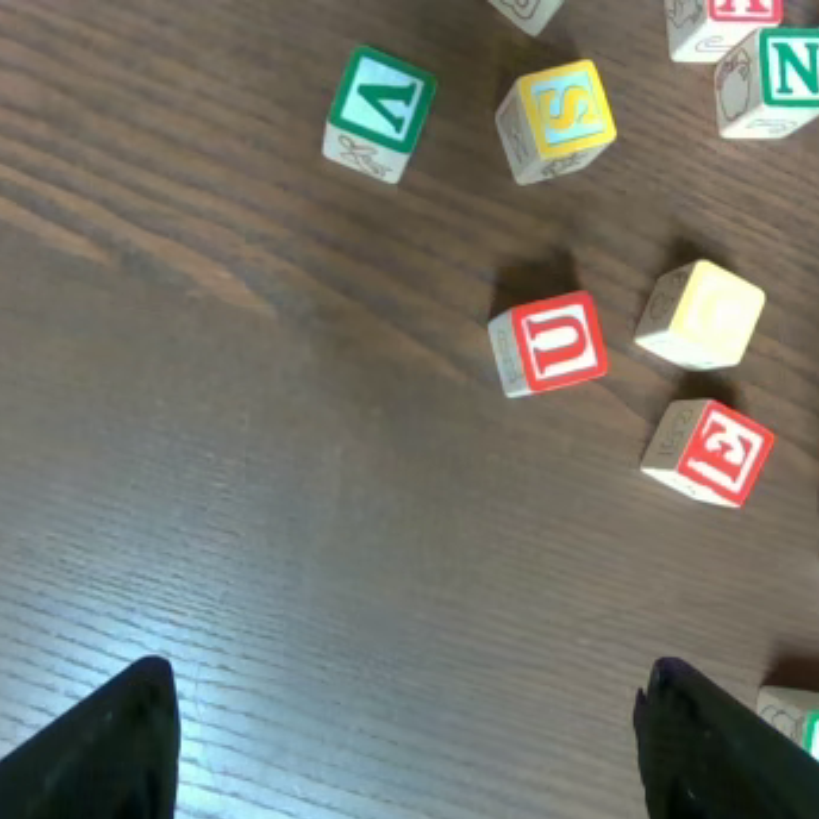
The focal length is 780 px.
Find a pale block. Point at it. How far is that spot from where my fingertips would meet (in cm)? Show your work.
Where the fingertips would meet: at (395, 703), depth ~ 9.5 cm
Pale block: at (701, 315), depth ~ 27.4 cm
Ahead = object depth - fingertip depth = 27.4 - 9.5 = 17.9 cm
Right of the fingertips ~ 10.6 cm
Down from the fingertips ~ -7.4 cm
Total distance = sqrt(ahead**2 + right**2 + down**2) = sqrt(17.9**2 + 10.6**2 + (-7.4)**2) = 22.1 cm
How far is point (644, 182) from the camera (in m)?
0.304
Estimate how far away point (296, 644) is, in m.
0.282
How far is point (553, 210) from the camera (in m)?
0.298
